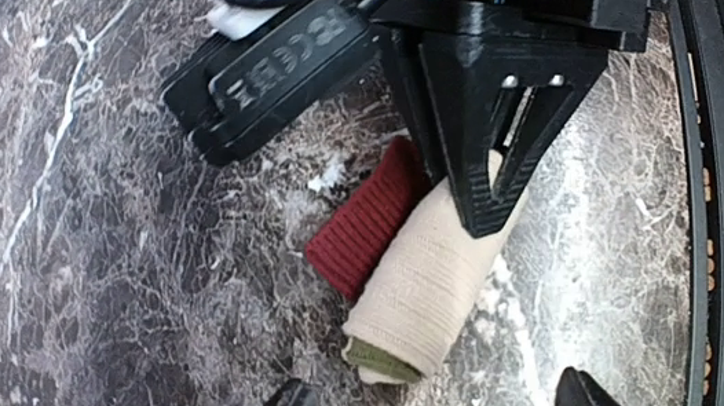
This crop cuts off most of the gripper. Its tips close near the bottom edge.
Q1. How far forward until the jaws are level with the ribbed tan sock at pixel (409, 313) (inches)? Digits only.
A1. 2.2

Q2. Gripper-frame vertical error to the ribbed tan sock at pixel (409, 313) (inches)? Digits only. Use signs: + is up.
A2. -1.1

